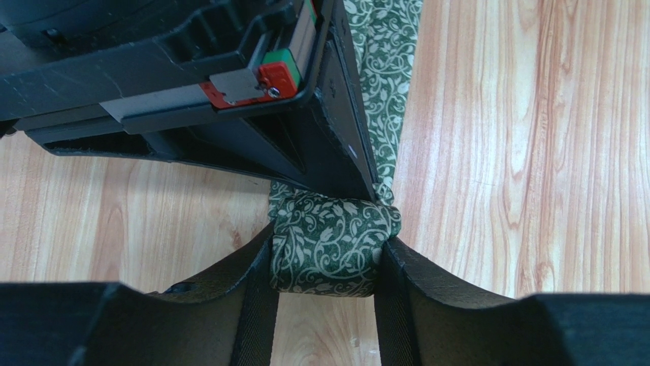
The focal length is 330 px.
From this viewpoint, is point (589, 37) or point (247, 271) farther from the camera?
point (589, 37)

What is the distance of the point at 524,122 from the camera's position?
0.540 feet

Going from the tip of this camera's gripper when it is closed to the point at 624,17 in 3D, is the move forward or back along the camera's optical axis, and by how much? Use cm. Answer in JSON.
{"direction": "forward", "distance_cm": 2.1}

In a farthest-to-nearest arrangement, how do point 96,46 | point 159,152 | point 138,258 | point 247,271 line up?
point 138,258 > point 159,152 > point 247,271 > point 96,46

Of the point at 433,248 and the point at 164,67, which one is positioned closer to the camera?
the point at 164,67

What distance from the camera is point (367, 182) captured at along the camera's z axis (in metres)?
0.126

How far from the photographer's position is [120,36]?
0.062 metres

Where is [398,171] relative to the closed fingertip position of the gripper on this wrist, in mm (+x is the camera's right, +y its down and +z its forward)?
(34, -26, 11)

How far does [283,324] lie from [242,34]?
5.18 inches

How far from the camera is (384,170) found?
14.1cm

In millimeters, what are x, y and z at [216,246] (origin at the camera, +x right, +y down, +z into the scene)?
(-54, 29, 155)

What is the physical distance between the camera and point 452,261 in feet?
0.522

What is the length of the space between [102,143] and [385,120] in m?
0.107

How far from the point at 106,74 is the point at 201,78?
0.020 metres

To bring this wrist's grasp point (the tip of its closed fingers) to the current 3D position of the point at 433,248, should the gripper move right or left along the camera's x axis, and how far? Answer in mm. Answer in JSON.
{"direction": "right", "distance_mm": 51}

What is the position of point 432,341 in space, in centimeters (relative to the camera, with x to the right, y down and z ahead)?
(2.0, 3.0, 6.2)

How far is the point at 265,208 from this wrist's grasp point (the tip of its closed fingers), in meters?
0.032

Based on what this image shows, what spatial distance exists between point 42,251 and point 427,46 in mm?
210

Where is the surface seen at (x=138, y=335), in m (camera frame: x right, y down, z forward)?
(-0.025, 0.019, 0.042)

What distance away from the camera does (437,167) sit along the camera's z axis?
0.530 ft

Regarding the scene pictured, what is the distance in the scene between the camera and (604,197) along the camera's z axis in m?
0.164

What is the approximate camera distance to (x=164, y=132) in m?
0.105

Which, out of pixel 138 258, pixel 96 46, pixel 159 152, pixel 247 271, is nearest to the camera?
pixel 96 46

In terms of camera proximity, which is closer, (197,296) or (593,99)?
(197,296)

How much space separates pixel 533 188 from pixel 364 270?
10.3 centimetres

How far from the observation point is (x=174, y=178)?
0.156 metres

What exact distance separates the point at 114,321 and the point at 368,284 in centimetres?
9.7
